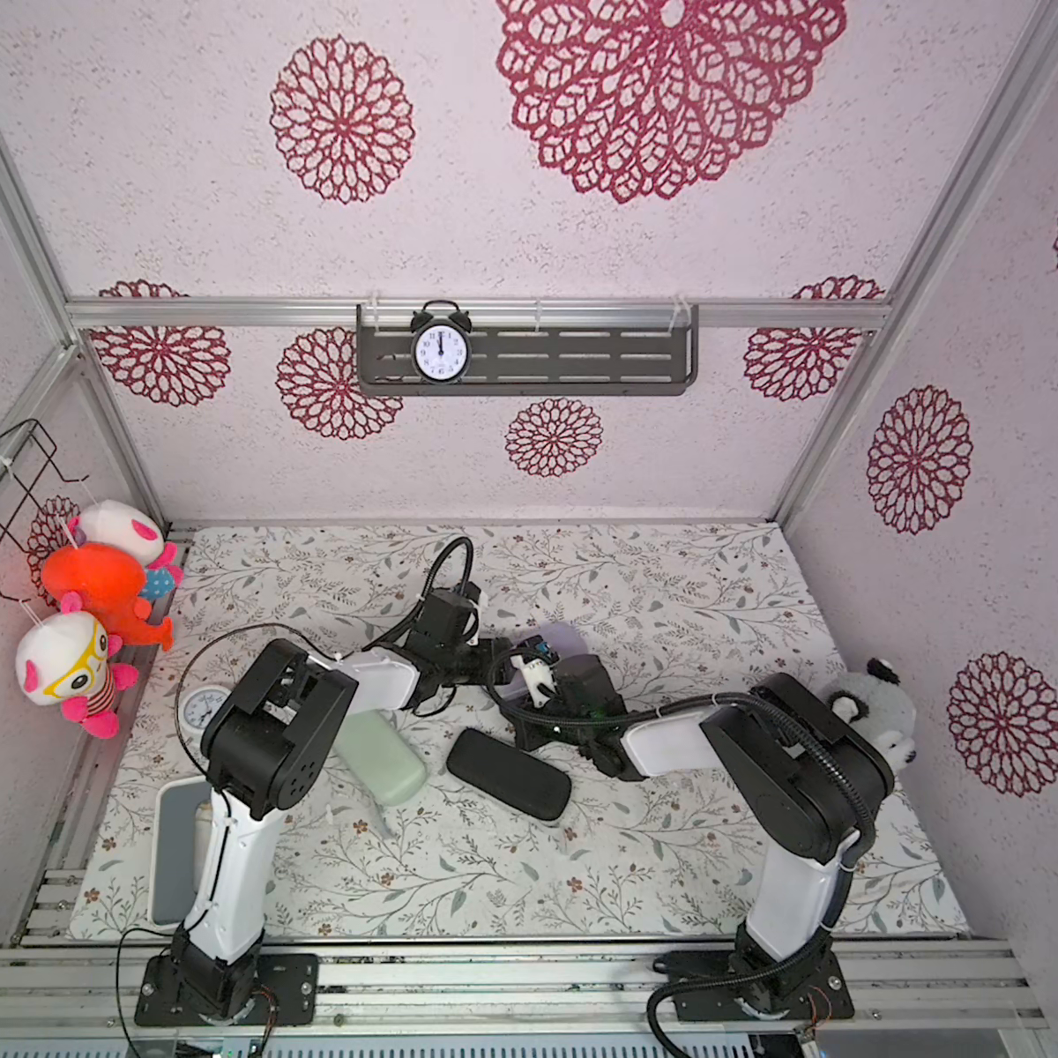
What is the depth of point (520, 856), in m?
0.858
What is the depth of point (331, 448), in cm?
115.5
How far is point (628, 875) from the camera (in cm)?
84.2
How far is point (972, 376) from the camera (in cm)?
83.5
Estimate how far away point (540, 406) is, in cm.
110.4
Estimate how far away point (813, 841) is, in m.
0.503
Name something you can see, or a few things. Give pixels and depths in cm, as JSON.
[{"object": "mint green zippered umbrella case", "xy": [389, 765], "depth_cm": 91.0}, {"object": "white pink plush doll", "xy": [109, 523], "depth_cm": 96.1}, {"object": "black alarm clock", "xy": [442, 353], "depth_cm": 92.0}, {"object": "orange plush toy", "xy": [90, 577], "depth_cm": 91.6}, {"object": "striped plush doll with glasses", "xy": [63, 658], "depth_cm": 81.3}]
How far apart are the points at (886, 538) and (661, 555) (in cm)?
34.2
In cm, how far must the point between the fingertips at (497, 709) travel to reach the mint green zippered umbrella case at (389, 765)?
18.4
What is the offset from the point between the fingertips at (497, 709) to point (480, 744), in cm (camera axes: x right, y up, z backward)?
-2.8, -3.9, 5.6
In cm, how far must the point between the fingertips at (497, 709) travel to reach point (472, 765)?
10.6
